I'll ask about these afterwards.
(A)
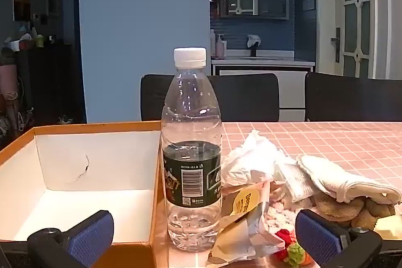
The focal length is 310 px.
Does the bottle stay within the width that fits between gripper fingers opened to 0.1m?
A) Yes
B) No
A
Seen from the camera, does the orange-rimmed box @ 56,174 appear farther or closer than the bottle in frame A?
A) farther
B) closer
A
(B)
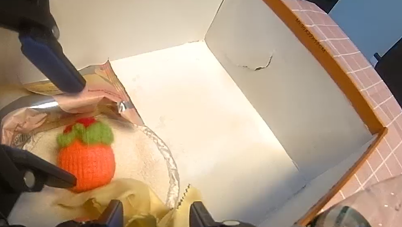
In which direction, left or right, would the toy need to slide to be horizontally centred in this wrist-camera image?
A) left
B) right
B
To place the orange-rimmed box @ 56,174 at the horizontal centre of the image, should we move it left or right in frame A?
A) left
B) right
B
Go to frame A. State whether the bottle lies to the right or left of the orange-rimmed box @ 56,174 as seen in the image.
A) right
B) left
A
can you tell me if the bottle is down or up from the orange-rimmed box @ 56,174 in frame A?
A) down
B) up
B
